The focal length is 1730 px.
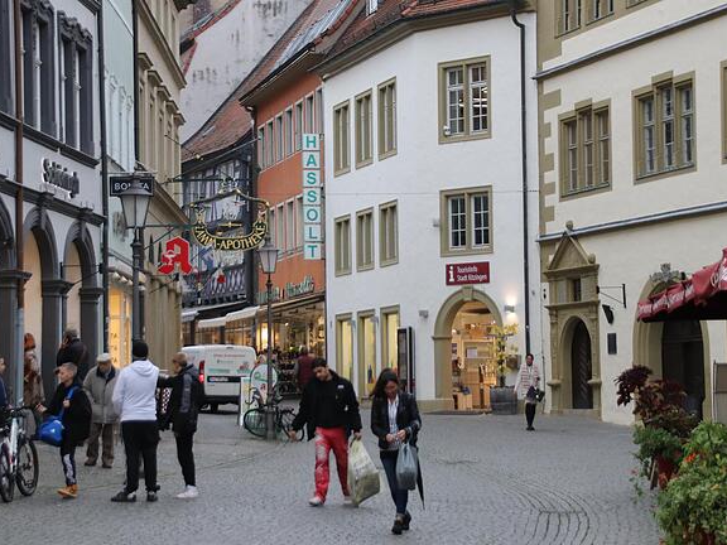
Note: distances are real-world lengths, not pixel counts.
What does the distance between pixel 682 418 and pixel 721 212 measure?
16.5 m

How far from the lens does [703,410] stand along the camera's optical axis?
35805 mm

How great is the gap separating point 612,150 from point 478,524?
22966 mm

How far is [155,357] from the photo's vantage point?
5022cm

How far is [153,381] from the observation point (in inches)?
752

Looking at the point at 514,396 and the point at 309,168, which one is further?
the point at 309,168

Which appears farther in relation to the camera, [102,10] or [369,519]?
[102,10]

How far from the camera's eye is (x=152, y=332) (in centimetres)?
4816

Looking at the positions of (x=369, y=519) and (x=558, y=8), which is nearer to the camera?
(x=369, y=519)

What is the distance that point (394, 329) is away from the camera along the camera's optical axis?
161 feet

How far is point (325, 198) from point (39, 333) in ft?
76.7

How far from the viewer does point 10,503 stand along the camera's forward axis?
61.2ft

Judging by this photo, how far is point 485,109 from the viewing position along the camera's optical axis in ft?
149

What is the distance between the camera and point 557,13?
41.8 meters

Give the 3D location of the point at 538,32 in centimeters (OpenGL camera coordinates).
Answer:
(435, 598, -4314)

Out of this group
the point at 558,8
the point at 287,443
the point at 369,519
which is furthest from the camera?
the point at 558,8

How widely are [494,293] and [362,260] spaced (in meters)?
7.65

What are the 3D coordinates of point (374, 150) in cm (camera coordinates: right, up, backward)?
(31, 353, -5011)

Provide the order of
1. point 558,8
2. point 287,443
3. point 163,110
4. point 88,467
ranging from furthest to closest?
point 163,110, point 558,8, point 287,443, point 88,467

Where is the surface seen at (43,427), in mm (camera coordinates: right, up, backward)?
(-3666, -1772, -19772)

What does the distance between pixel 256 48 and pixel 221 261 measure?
9.81m

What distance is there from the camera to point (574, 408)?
4130 cm

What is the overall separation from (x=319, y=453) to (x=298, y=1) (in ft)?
192
